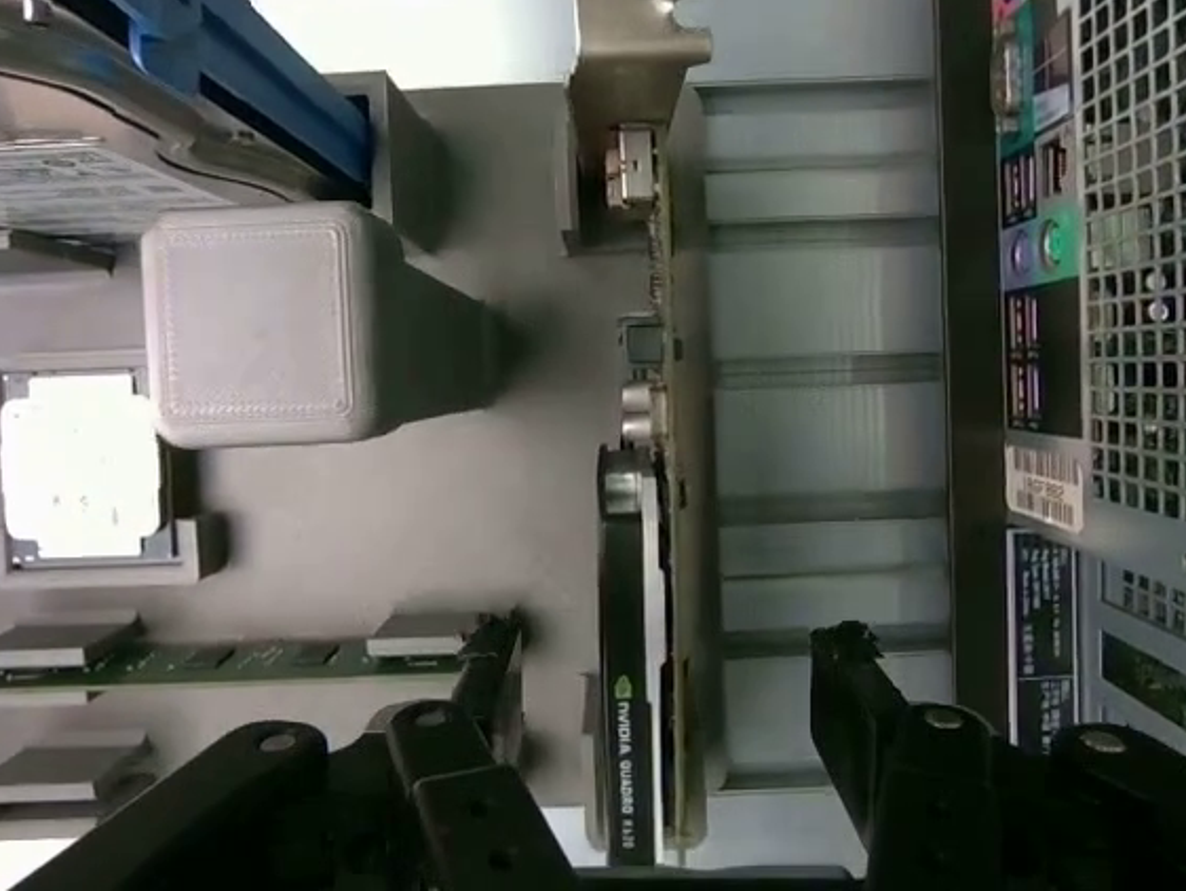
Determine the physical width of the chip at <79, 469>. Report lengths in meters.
Approximately 0.047 meters.
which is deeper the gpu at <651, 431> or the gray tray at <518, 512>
The gray tray.
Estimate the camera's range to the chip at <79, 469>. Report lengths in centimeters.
Approximately 22.5 centimeters.
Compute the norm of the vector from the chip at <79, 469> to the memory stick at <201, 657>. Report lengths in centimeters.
Approximately 6.1 centimeters.
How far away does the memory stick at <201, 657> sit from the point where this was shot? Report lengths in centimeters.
Approximately 22.7 centimeters.
